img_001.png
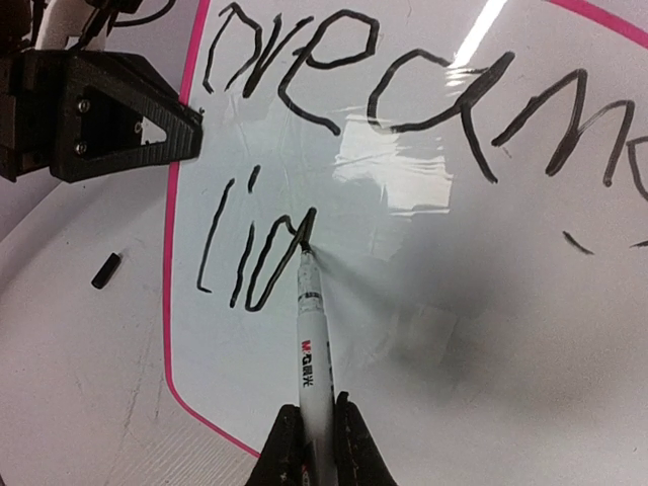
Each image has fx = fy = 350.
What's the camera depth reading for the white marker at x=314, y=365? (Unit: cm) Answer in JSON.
{"estimate_cm": 9.2}

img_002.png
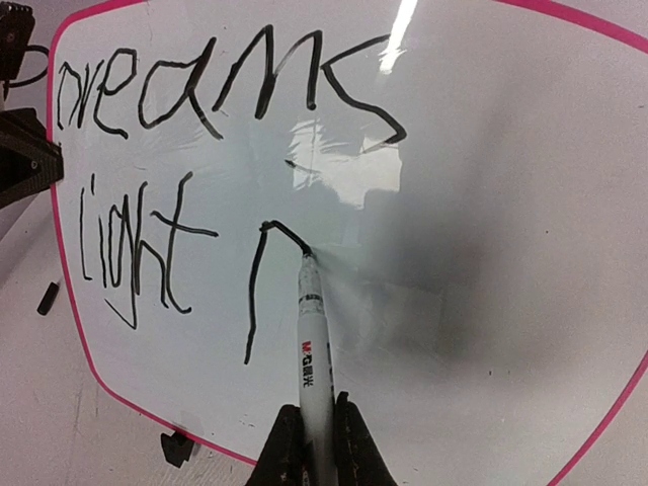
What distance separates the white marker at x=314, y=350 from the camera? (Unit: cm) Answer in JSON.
{"estimate_cm": 9.8}

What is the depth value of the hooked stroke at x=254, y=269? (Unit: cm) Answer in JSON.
{"estimate_cm": 14.9}

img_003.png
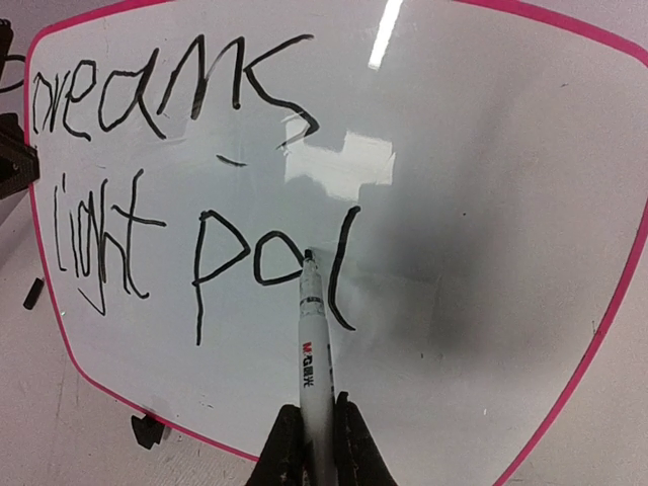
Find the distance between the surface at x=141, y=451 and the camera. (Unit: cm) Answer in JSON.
{"estimate_cm": 24.0}

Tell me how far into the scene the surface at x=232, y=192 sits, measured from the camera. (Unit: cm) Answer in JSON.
{"estimate_cm": 14.3}

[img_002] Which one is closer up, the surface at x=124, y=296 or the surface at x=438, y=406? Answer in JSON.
{"estimate": "surface at x=438, y=406"}

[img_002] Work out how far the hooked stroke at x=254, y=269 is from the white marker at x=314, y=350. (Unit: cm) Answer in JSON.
{"estimate_cm": 6.0}

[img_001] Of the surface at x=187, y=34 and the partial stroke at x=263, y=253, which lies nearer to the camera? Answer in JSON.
{"estimate": "partial stroke at x=263, y=253"}

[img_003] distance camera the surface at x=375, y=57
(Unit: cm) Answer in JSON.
{"estimate_cm": 11.0}

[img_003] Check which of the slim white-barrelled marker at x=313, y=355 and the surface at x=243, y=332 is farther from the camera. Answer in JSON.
{"estimate": "surface at x=243, y=332"}

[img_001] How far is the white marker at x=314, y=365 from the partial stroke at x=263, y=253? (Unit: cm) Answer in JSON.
{"estimate_cm": 6.6}

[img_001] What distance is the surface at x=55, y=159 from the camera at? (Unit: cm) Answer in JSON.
{"estimate_cm": 13.8}

